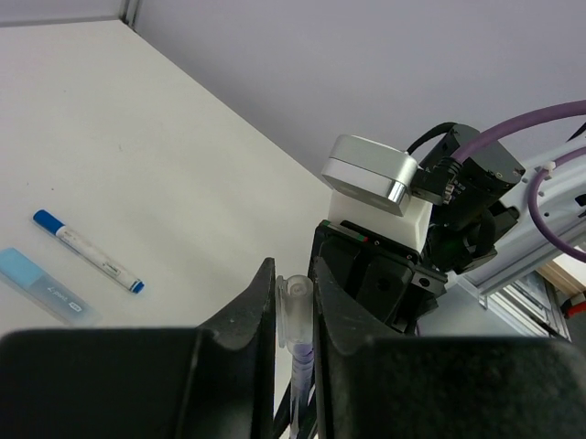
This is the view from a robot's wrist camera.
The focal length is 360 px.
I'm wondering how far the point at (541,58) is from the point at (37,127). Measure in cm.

77.5 cm

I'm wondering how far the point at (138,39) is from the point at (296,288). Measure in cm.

80.5 cm

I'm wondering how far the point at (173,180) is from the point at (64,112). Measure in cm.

18.4 cm

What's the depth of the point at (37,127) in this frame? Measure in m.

0.483 m

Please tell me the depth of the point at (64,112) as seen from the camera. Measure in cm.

52.3 cm

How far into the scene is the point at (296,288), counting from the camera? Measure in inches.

5.2 in

